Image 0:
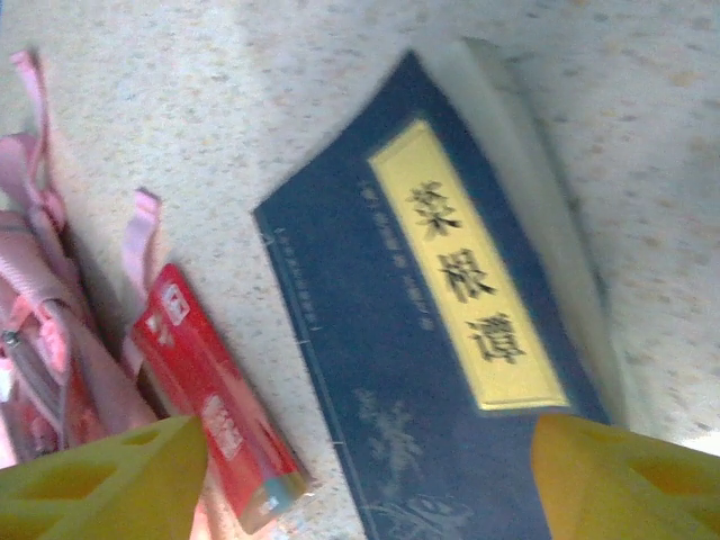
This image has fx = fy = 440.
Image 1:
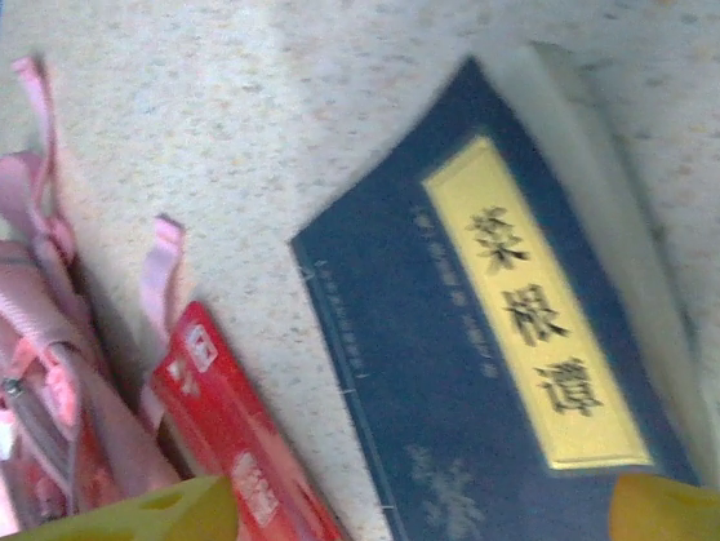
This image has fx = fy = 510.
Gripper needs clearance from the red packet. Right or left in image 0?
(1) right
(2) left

1

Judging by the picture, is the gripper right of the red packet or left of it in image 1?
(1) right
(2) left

1

